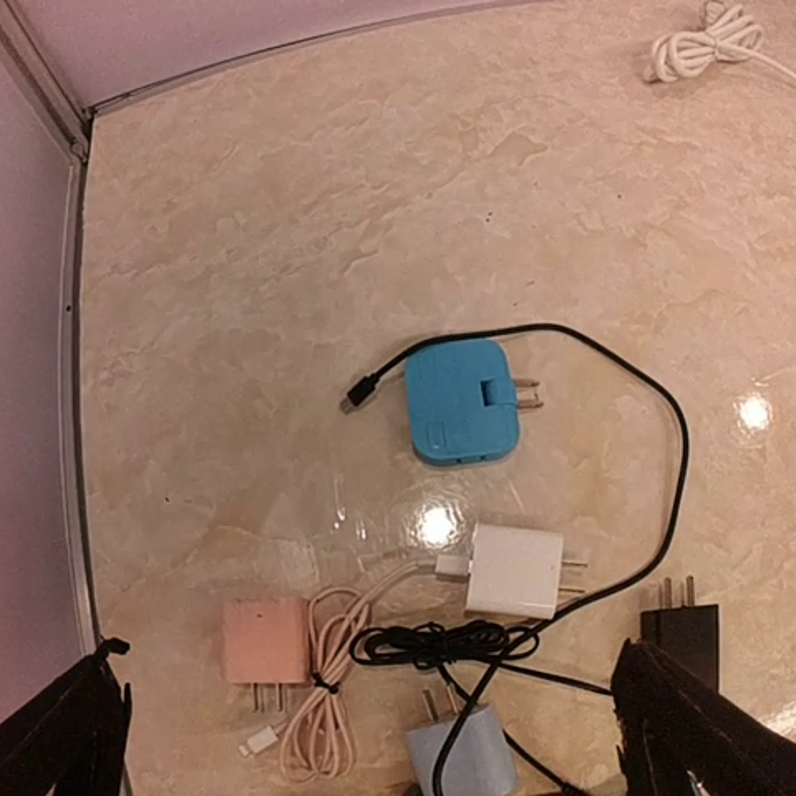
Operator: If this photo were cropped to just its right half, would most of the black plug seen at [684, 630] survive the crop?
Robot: yes
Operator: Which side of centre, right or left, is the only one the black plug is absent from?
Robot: left
